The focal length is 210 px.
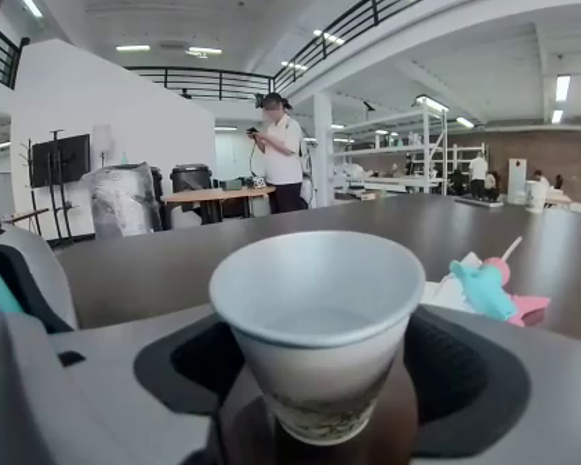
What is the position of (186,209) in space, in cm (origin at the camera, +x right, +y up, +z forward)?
(-115.9, 23.9, 223.4)

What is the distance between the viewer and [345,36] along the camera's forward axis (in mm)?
2782

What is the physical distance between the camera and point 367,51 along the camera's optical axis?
213.2 centimetres

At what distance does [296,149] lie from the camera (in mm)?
1843

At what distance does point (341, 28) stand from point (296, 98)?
6.083ft

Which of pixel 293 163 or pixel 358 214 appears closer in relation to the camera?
pixel 358 214

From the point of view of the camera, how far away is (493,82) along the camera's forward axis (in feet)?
6.88

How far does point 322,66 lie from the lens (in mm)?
2957

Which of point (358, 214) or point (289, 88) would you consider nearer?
point (358, 214)

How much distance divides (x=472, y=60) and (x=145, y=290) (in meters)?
4.21

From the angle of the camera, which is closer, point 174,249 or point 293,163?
point 174,249

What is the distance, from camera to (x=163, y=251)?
1.117 feet

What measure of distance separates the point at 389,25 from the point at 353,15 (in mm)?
1496

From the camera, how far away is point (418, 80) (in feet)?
8.31

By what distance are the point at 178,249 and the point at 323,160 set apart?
3647 mm

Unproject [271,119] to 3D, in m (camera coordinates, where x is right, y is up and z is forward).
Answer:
(-0.210, 1.084, 1.835)

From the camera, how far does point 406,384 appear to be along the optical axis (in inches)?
3.89
